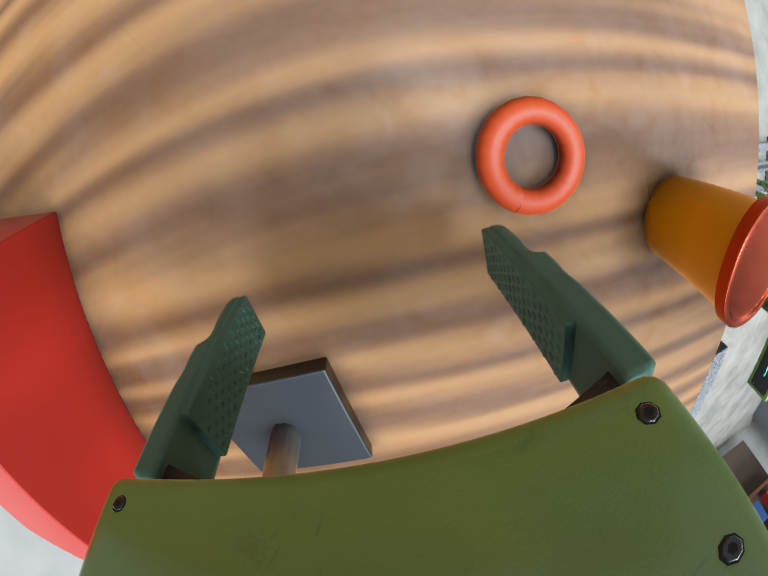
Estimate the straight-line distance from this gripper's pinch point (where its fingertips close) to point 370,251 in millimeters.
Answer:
53

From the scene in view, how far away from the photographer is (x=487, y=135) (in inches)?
6.11

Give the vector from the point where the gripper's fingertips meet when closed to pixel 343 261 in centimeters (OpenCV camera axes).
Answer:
(-1.6, -1.4, 5.1)

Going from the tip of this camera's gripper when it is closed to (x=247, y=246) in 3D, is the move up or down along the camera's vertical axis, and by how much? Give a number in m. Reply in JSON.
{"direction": "up", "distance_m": 0.023}

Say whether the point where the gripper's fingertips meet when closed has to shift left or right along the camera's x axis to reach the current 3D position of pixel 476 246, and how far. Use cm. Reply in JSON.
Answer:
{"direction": "right", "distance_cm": 6.3}

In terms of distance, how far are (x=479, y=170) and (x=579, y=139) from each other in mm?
61

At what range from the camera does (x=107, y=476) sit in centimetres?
20.1

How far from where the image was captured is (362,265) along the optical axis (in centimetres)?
19.9

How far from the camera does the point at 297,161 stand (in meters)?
0.168

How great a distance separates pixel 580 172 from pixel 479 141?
0.204ft

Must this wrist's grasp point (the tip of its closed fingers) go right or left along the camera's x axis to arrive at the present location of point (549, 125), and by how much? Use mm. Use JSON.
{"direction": "right", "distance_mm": 95}

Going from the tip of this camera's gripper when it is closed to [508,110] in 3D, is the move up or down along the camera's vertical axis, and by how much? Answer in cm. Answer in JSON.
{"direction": "up", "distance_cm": 8.7}

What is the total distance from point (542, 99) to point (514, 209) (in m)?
0.063

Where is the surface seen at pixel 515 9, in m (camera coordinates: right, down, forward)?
(0.070, -0.148, 0.131)

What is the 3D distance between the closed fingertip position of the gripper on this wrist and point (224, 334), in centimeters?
6.2

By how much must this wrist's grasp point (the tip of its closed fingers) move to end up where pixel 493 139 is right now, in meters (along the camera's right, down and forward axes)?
(0.062, -0.072, 0.008)

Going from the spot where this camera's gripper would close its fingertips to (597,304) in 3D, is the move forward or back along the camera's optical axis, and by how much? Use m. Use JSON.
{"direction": "back", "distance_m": 0.068}

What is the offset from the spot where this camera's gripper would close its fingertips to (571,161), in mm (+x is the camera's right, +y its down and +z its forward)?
(111, -68, 15)

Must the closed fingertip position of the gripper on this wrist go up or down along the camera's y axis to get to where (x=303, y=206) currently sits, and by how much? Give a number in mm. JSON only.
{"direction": "up", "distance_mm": 43}

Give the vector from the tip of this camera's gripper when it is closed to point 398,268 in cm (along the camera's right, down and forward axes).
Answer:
(1.6, -1.0, 5.6)
